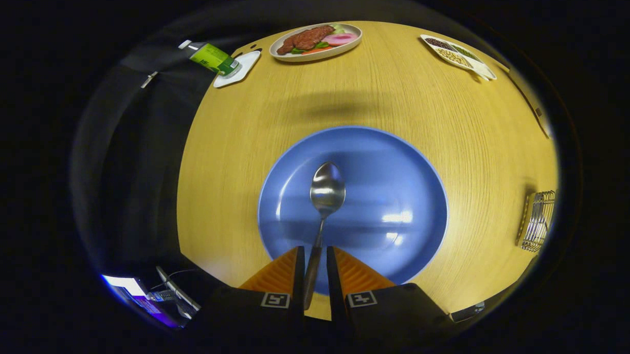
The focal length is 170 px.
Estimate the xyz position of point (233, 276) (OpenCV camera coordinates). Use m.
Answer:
(-0.156, 0.214, 0.238)

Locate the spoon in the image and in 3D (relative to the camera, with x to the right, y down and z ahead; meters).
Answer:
(326, 191), at (0.013, 0.018, 0.182)

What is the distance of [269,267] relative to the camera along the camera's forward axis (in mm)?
100

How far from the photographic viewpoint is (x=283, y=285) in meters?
0.077

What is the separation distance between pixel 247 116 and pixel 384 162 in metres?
0.246

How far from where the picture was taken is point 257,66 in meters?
0.299

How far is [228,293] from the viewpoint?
57 mm

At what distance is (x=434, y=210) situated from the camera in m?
0.139

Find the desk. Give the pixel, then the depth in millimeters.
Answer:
(229,198), 256 millimeters

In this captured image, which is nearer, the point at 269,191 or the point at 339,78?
the point at 269,191

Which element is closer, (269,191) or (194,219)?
(269,191)

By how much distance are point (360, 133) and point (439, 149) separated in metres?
0.102

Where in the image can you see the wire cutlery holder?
[538, 222]

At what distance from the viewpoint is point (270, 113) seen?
0.252 meters

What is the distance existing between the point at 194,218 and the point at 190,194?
2.43 inches

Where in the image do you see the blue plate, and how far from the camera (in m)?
(393, 167), 0.167 m

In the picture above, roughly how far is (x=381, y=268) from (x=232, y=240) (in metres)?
0.236

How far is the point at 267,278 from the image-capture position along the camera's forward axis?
3.36 inches

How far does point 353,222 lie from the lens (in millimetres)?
179

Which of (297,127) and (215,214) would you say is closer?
(297,127)

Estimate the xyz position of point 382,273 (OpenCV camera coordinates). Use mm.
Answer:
(77, 125, 152)
